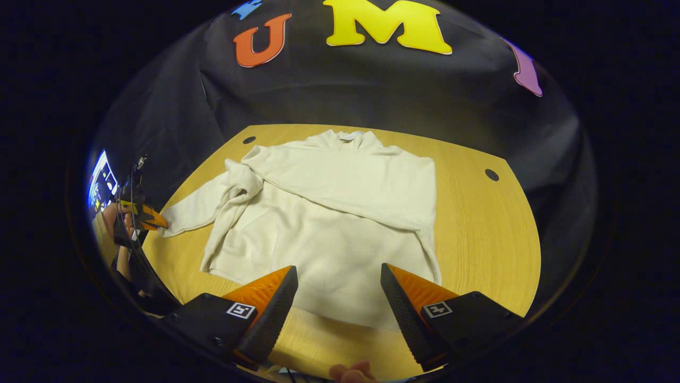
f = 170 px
Compute the depth of pixel (402, 256) in camera coordinates. (Unit: cm) Return JSON.
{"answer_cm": 24.0}
How far apart are pixel (427, 252) and pixel (416, 299) in real space, point to point (cm)? Return JSON.
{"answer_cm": 17.2}
Less than 30 centimeters between the lens and pixel (226, 147)? Return JSON.
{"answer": false}
